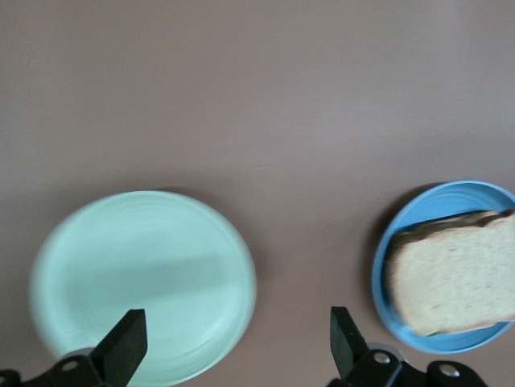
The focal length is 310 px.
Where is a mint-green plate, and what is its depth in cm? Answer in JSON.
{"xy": [141, 282], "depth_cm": 31.9}
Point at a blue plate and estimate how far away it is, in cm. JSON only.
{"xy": [382, 299], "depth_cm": 34.3}
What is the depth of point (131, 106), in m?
0.301
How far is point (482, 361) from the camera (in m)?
0.390
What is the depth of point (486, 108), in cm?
34.7
